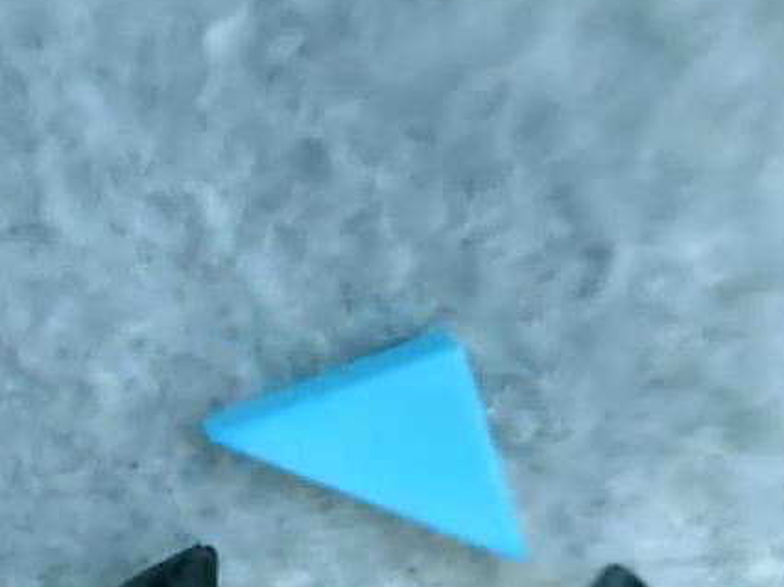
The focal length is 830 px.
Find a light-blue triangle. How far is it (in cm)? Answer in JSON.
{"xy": [388, 429], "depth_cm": 10.7}
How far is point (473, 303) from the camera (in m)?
0.109
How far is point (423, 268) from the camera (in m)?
0.107
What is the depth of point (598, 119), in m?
0.101
